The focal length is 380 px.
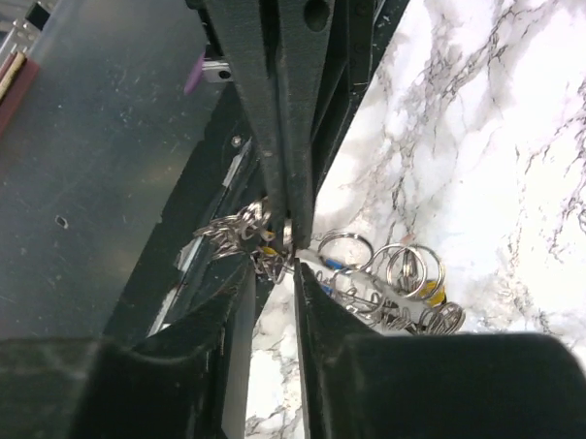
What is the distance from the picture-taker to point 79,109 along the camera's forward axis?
0.51 meters

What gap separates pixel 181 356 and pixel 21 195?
1.810 ft

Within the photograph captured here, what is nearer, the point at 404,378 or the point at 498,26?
the point at 404,378

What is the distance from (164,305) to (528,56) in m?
0.41

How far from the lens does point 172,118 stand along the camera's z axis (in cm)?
44.4

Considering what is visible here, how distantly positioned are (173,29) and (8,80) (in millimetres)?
238

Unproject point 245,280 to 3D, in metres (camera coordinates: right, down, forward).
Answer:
(-0.017, 0.021, 0.134)

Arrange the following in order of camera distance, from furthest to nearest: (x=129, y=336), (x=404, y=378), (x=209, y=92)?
(x=209, y=92), (x=129, y=336), (x=404, y=378)

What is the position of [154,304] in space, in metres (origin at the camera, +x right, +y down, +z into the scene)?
(-0.139, 0.086, 0.381)

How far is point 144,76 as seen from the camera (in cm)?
48.0

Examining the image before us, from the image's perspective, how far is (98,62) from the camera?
1.702ft

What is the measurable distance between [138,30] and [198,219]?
0.30 meters

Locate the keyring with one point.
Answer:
[289, 236]

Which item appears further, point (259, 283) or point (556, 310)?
point (259, 283)

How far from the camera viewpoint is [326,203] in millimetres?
353

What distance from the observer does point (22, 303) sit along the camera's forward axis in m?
0.44

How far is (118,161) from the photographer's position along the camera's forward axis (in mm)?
453

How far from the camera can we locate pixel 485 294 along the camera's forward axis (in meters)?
0.29
